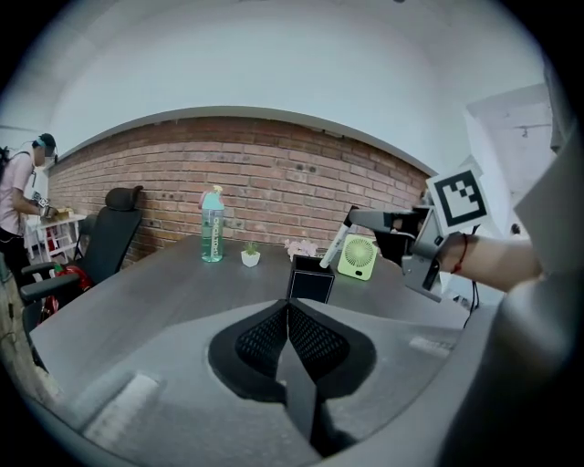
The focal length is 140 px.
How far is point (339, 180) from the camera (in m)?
0.755
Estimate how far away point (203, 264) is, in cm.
43.4
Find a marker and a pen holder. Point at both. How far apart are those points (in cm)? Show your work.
Marker: at (348, 224), depth ≈ 23.3 cm
Pen holder: at (311, 281), depth ≈ 27.5 cm
Difference in the image plane ≈ 13.0 cm
Depth difference = 27.5 - 23.3 = 4.2 cm
Total distance = sqrt(difference in the image plane^2 + depth difference^2) = sqrt(13.0^2 + 4.2^2) = 13.7 cm
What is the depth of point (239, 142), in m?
0.648
